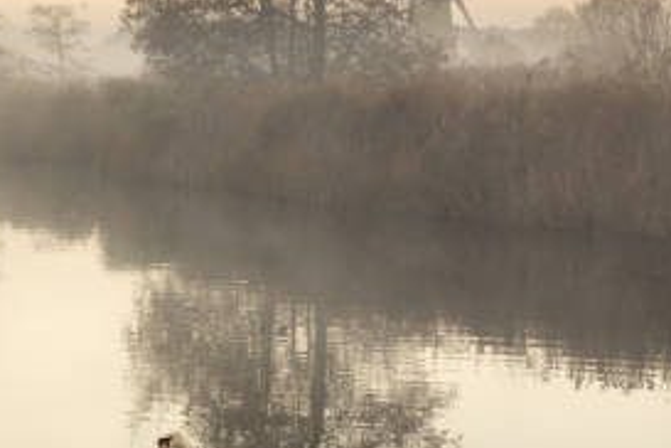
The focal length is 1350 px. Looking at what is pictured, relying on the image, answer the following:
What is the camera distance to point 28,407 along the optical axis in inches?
514

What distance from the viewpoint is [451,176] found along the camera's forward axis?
2831 cm

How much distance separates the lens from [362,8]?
124 ft

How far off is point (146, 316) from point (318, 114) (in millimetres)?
14848

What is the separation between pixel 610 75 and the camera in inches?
1089

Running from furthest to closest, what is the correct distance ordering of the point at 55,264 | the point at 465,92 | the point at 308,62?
1. the point at 308,62
2. the point at 465,92
3. the point at 55,264

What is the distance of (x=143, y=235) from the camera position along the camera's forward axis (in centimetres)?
2743

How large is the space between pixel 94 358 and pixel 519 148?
14.0 m

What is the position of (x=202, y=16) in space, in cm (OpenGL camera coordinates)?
(-376, 587, -3797)

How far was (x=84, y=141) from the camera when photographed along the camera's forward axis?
1766 inches

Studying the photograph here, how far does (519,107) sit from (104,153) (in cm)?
1896

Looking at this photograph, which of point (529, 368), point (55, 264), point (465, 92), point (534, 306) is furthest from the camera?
point (465, 92)

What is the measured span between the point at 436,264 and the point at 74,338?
765 centimetres

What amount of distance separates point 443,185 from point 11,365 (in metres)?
14.8

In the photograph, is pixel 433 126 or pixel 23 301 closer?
pixel 23 301

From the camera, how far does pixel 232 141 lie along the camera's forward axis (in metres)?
35.8

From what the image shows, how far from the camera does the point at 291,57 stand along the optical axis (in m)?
38.4

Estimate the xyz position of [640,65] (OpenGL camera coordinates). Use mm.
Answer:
(6445, 3350, -28472)

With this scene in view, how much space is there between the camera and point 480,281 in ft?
68.6

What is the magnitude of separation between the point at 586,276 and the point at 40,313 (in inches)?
330

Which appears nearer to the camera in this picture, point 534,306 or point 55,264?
point 534,306

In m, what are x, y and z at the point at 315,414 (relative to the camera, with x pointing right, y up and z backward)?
(-0.18, -1.78, -12.86)
